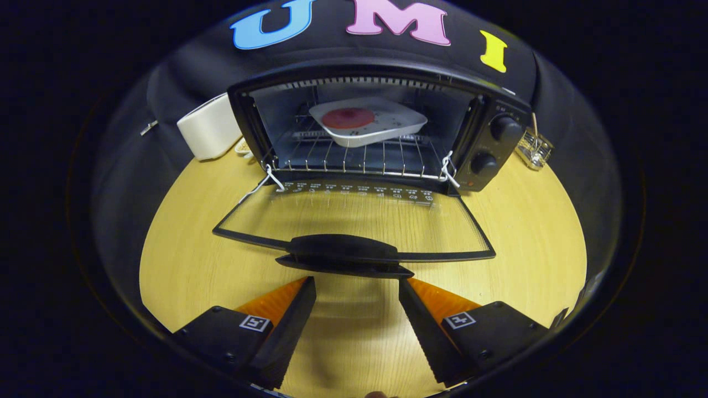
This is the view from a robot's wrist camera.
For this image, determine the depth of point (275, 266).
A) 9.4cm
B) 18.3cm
B
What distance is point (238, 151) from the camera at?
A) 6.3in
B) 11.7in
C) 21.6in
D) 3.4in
B
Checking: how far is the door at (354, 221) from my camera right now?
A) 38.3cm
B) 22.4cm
B
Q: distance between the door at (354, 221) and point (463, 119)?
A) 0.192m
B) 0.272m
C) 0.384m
A
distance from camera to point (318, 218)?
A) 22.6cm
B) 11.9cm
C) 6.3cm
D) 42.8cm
A
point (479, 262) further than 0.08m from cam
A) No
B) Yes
B
